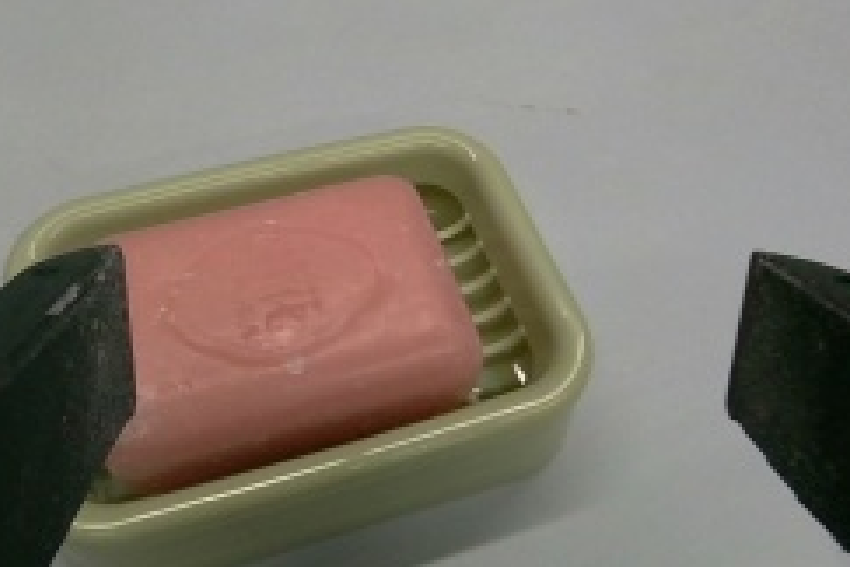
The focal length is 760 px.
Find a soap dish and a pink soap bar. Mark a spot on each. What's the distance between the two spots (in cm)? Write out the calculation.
Soap dish: at (148, 540), depth ≈ 14.3 cm
Pink soap bar: at (302, 330), depth ≈ 15.2 cm
Offset in the image plane ≈ 4.8 cm
Depth offset = 15.2 - 14.3 = 0.9 cm
Distance = √(offset in the image plane² + depth offset²) = √(4.8² + 0.9²) = 4.9 cm
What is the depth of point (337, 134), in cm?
24.0
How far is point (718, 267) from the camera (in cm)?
21.3
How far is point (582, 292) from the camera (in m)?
0.21
